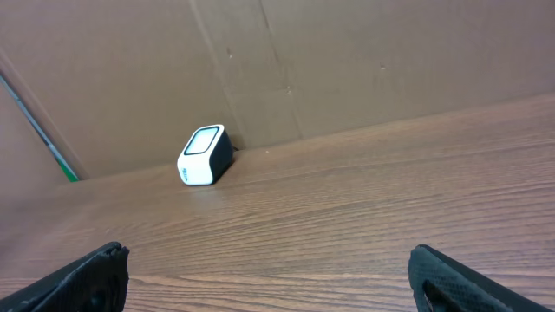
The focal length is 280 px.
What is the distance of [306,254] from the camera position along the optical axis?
1.113ft

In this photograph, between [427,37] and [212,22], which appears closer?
[427,37]

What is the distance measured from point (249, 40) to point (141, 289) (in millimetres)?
482

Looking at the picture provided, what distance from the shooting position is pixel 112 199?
69.8 centimetres

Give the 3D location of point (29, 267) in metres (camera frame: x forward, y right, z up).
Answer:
(0.525, -0.461, -0.212)

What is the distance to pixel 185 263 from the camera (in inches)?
15.54

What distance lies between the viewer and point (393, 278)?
276mm

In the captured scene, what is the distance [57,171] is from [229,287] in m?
1.02

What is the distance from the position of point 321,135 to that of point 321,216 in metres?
0.28

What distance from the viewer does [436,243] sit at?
295mm

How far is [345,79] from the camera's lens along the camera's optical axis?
22.40 inches

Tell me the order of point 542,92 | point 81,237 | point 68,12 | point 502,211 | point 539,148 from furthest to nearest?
point 68,12, point 81,237, point 542,92, point 539,148, point 502,211

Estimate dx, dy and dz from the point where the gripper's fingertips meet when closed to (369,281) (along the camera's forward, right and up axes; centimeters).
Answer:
(18.7, 9.6, -9.2)

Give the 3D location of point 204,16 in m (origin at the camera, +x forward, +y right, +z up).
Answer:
(0.581, -0.147, 0.287)

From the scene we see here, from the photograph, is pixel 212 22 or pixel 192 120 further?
pixel 192 120

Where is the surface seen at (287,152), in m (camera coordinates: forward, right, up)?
(0.613, 0.027, 0.004)

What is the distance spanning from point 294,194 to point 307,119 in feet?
0.75

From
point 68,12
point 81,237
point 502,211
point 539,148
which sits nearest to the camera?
point 502,211

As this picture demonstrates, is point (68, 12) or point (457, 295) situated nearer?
point (457, 295)

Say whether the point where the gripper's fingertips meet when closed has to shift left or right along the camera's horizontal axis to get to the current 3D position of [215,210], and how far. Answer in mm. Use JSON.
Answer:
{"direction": "left", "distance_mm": 105}

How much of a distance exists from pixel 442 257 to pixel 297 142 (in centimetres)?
57.3

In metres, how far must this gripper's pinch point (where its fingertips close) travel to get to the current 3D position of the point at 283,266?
0.26

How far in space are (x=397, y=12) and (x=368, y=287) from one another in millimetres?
454

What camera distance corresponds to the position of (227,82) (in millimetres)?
642

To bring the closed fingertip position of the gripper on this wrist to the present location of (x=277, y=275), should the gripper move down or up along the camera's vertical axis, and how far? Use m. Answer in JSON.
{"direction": "down", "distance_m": 0.105}

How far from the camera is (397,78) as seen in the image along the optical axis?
54.3 centimetres

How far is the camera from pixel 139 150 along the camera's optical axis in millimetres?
842
